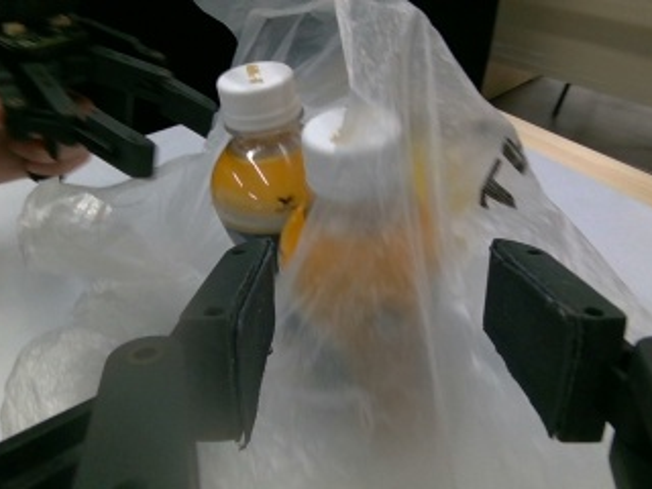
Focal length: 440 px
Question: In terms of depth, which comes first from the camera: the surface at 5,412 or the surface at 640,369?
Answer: the surface at 640,369

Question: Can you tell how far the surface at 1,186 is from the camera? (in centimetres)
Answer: 46.8 centimetres

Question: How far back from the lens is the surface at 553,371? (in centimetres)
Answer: 7.3 centimetres

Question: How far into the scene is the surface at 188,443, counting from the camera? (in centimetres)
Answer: 5.2 centimetres

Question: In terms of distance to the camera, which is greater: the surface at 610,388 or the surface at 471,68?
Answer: the surface at 471,68

